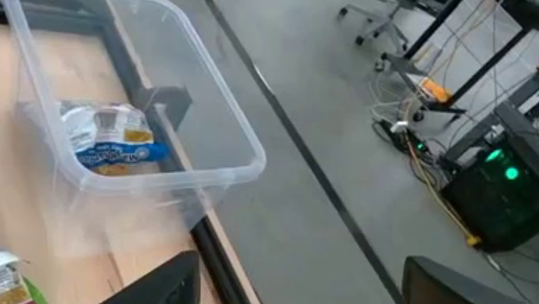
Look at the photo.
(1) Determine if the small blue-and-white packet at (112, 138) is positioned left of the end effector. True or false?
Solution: True
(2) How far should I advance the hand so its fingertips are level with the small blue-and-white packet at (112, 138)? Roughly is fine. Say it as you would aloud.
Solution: Three hundred seventy-nine millimetres
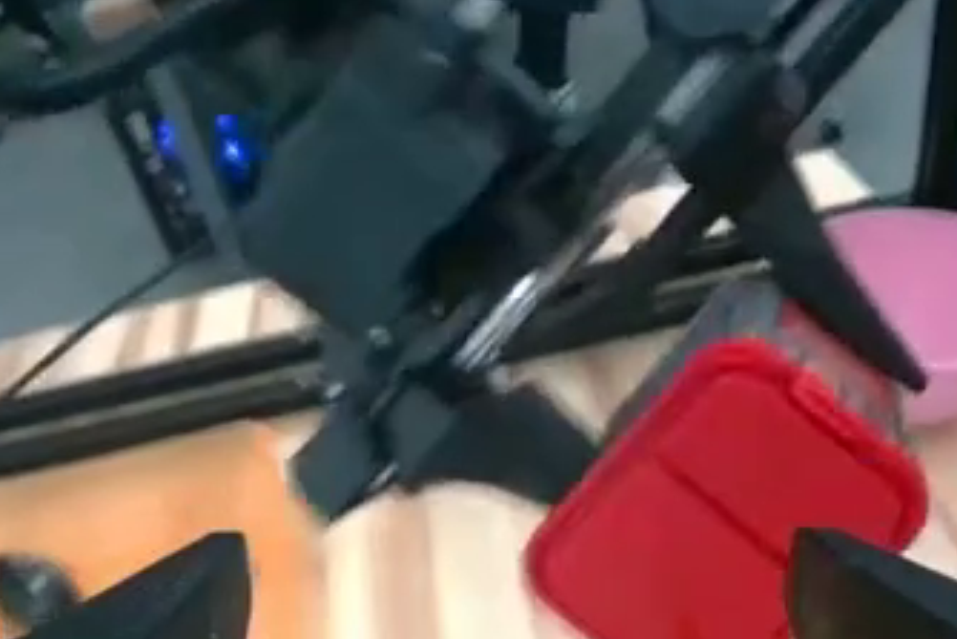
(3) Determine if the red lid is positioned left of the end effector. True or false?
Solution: False
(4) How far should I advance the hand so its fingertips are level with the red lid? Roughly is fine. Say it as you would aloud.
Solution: Fifty-two millimetres
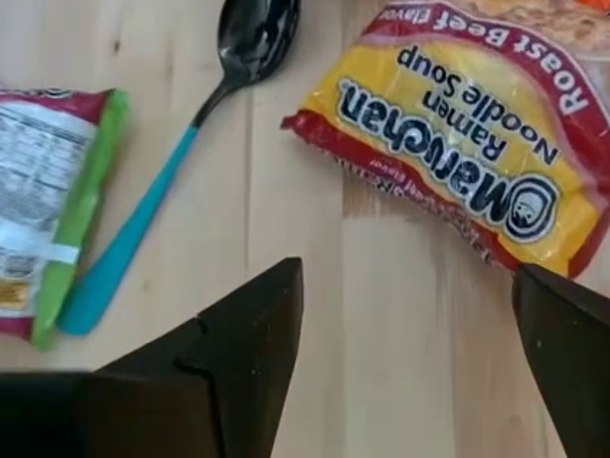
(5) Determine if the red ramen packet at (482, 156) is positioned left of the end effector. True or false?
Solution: False
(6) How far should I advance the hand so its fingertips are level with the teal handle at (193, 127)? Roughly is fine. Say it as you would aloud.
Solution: One hundred twenty-seven millimetres
